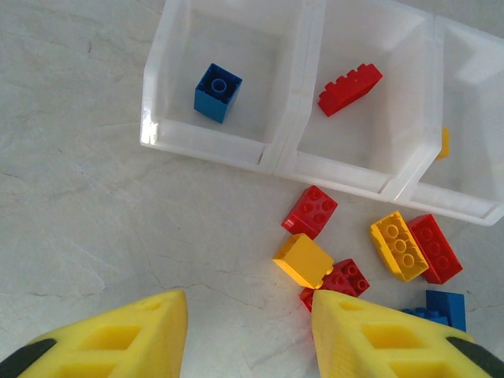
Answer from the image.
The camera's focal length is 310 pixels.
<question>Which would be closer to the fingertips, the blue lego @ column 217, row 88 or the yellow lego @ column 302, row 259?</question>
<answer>the yellow lego</answer>
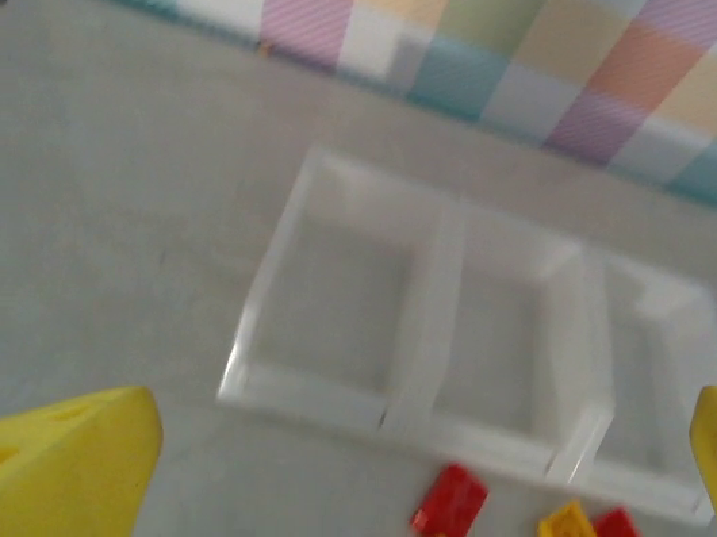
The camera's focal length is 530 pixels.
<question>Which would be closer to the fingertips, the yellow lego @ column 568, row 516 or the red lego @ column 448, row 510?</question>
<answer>the red lego</answer>
